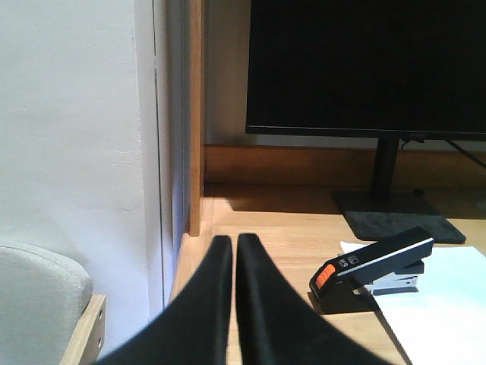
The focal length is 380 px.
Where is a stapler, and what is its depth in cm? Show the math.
Location: (387, 266)
Edge pixels: (316, 299), (429, 255)
Span in pixels = √((429 − 316)² + (299 − 255)²) = 121 px
True span ≈ 14.1 cm
Distance = focal length × true span ÷ span in pixels = 380 × 14.1 ÷ 121 = 44.3 cm
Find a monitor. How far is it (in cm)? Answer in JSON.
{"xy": [387, 70], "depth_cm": 55.4}
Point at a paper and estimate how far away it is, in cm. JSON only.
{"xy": [437, 322], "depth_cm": 41.5}
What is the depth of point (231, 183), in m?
0.791
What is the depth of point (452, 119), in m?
0.576
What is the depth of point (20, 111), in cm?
50.4
